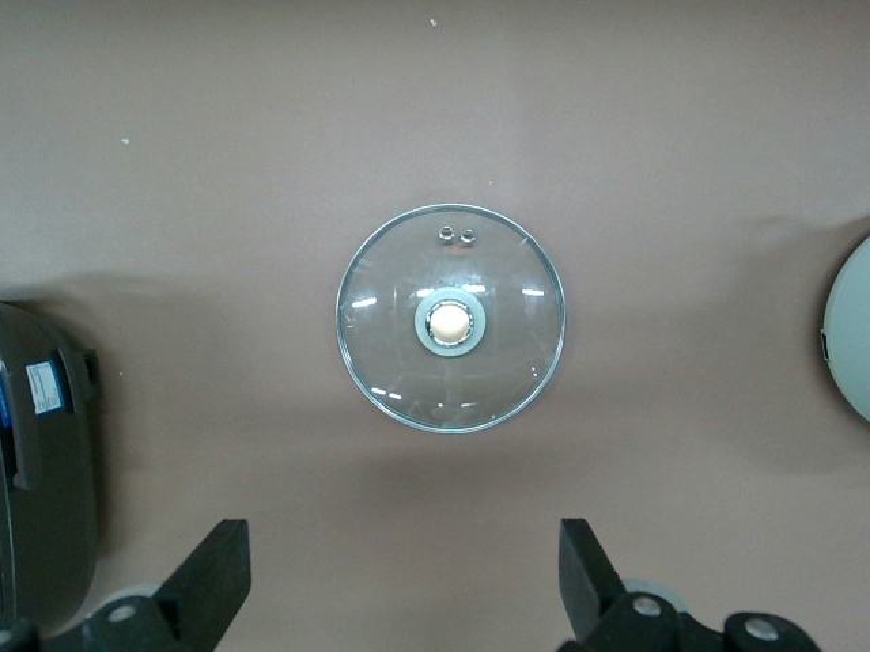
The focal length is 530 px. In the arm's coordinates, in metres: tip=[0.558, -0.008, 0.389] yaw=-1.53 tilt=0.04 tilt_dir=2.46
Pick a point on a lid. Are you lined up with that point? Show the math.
Lid: pixel (451, 306)
Spot straight below the gripper: (437, 353)
Error right in the image ≈ 0.015 m
Error up in the image ≈ 0.047 m
Image right, in the arm's axes = (cos(yaw), sin(yaw)) = (cos(-1.53), sin(-1.53)) = (0.041, -0.999)
Image up, in the arm's axes = (-sin(yaw), cos(yaw)) = (0.999, 0.041)
Move = error right * image right + error up * image up = 0.015 * (0.041, -0.999) + 0.047 * (0.999, 0.041) = (0.048, -0.013) m
New position = tip + move = (0.558, -0.008) + (0.048, -0.013) = (0.606, -0.021) m
Distance to move = sqrt(0.048^2 + (-0.013)^2) = 0.050 m
Lined up (within 0.02 m)? 0.050 >= 0.02, so no
